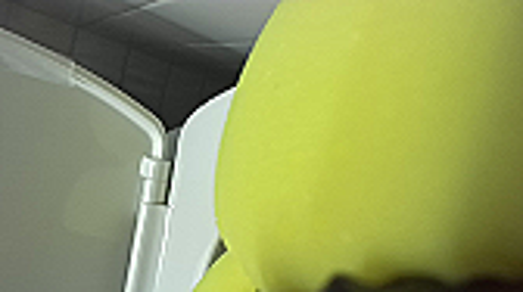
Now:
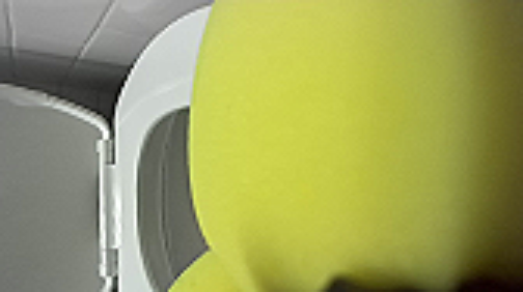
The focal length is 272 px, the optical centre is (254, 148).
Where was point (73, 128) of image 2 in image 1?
[112, 133]
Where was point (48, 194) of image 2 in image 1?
[54, 235]
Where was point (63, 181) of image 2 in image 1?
[82, 217]
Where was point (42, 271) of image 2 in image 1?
out of view
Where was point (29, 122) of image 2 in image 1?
[44, 112]
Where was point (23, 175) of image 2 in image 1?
[18, 201]
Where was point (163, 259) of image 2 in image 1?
out of view
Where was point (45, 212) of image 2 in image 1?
[44, 265]
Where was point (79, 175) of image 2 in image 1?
[108, 209]
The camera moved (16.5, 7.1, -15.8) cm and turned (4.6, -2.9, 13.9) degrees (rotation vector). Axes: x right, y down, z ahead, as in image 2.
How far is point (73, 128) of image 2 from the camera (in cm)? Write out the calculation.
Match in image 1: (112, 133)
Lens distortion: small
Without the rotation = (112, 133) rotated by (-4.6, 2.9, -13.9) degrees = (132, 187)
Disparity in x = 132 - 73 = 59 px
Pixels from centre = 132 - 254 = -122 px
Depth = (focal length · move right - pixels from centre · move ahead) / disparity = (272 · 16.5 - (-122) · (-15.8)) / 59 = (4488 - 1927.6) / 59 = 2560.4 / 59 = 43.4 cm
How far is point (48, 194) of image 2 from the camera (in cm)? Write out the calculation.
Match in image 1: (54, 235)
Lens distortion: small
Without the rotation = (54, 235) rotated by (-4.6, 2.9, -13.9) degrees = (97, 301)
Disparity in y = 301 - 194 = 107 px
Pixels from centre = 301 - 148 = 153 px
Depth = (focal length · move down - pixels from centre · move ahead) / disparity = (272 · 7.1 - 153 · (-15.8)) / 107 = (1931.2 - (-2417.4)) / 107 = 4348.6 / 107 = 40.6 cm
